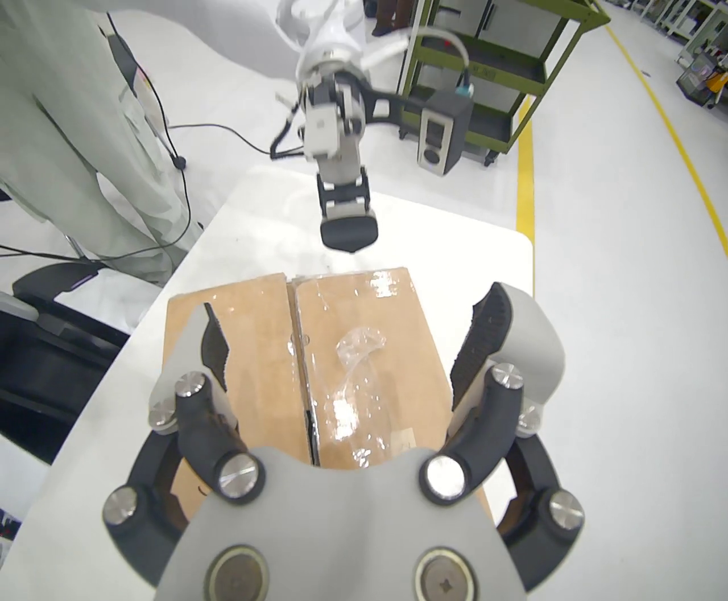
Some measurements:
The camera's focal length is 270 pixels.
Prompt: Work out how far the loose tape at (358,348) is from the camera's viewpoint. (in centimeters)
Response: Approximately 24.0 centimeters

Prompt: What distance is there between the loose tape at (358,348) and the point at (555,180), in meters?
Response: Approximately 1.803 meters

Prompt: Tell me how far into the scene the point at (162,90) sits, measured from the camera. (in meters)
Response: Approximately 1.628 meters

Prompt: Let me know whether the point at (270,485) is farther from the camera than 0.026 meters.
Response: Yes

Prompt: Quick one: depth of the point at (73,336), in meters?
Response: Approximately 0.720 meters

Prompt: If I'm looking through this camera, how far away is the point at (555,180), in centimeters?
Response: Approximately 146.5 centimeters

